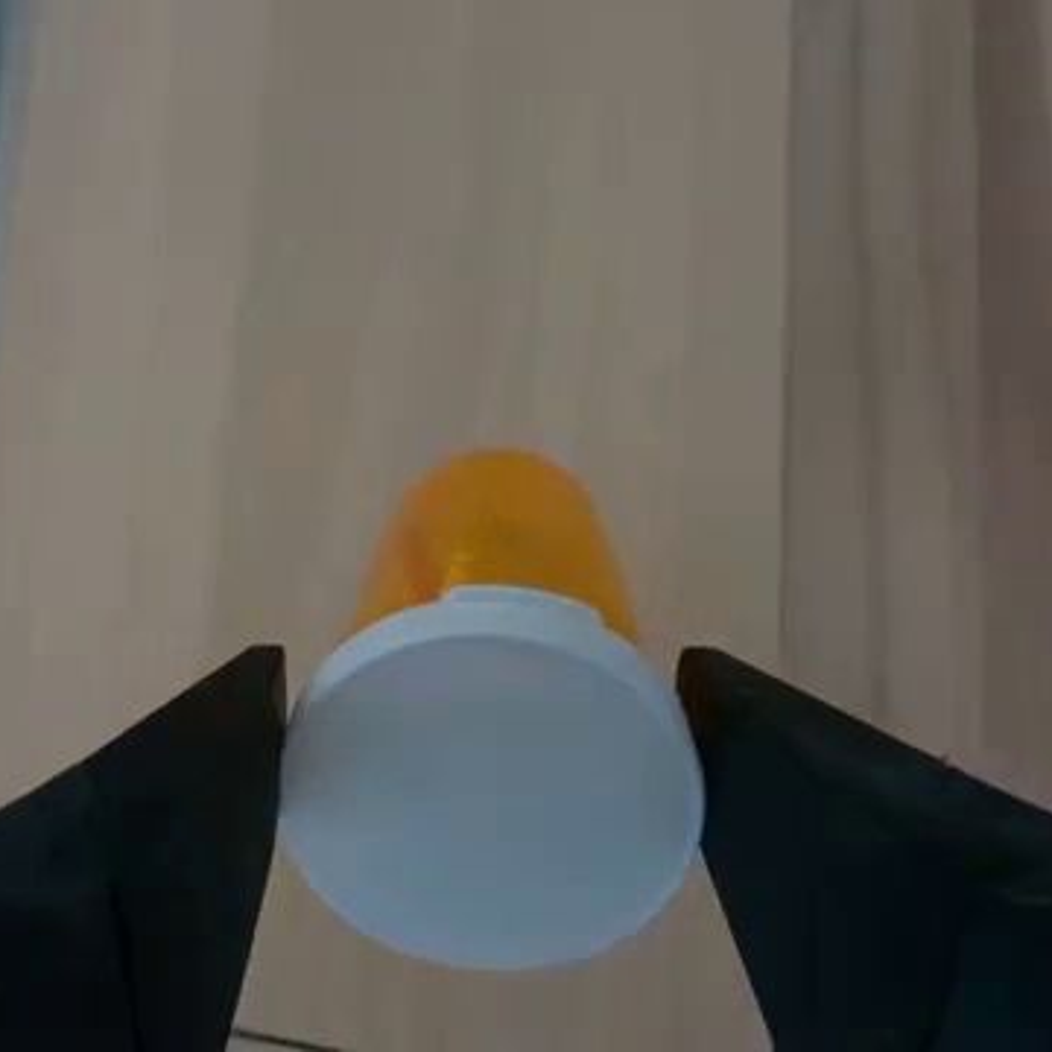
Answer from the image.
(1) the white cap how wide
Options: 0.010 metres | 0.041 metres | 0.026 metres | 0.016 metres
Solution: 0.041 metres
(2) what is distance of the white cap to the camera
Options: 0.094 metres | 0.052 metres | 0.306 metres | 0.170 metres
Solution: 0.094 metres
